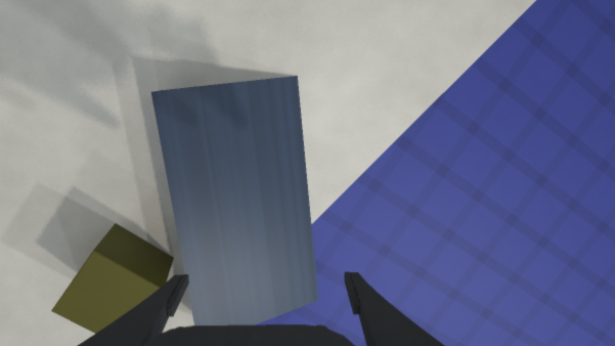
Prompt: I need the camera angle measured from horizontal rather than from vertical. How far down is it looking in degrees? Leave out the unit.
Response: 73

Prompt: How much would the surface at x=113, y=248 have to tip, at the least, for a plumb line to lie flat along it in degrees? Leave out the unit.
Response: 0

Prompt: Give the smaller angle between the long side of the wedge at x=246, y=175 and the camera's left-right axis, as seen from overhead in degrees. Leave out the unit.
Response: 85

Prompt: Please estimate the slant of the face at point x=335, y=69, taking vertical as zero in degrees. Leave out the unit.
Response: 90

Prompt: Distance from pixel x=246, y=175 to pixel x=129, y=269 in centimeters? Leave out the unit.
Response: 8.2

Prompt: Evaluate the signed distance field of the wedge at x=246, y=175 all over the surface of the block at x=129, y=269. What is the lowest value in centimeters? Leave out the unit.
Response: 1.0

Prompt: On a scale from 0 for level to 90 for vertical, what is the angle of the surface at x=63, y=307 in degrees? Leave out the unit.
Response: 0

